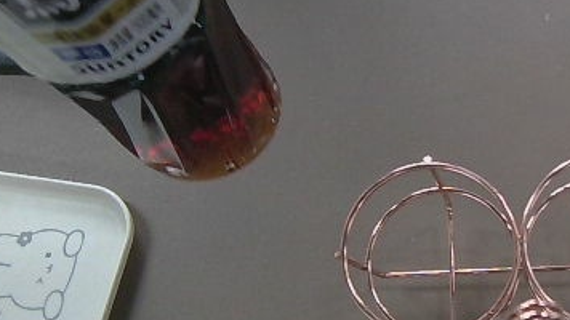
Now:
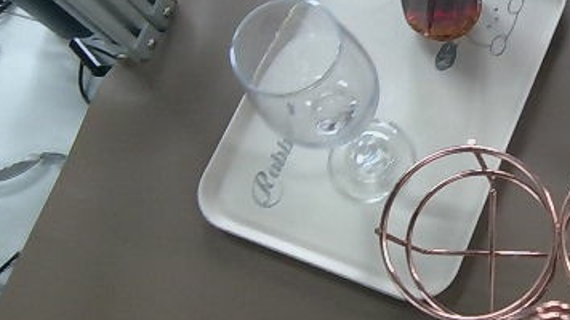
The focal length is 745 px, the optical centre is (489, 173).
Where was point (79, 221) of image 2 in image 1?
out of view
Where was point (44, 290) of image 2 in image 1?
out of view
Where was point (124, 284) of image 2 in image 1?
out of view
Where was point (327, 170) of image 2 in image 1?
out of view
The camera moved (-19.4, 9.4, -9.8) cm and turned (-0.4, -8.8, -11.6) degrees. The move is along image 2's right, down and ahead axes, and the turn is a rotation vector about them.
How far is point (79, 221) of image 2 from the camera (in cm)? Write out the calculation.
In image 1: out of view, so can't triangulate
Depth by eye ≈ 60.1 cm
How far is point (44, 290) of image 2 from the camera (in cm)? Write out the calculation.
In image 1: out of view, so can't triangulate
Depth by eye ≈ 58.5 cm
